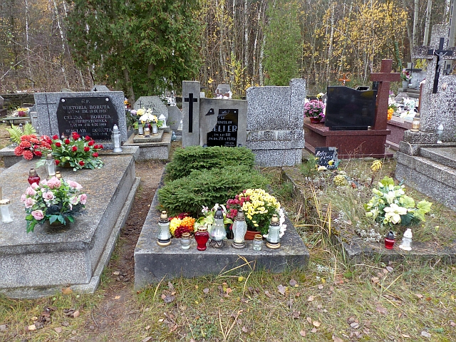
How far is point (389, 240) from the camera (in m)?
2.320
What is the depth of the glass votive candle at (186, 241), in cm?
226.0
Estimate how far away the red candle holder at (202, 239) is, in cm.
229.5
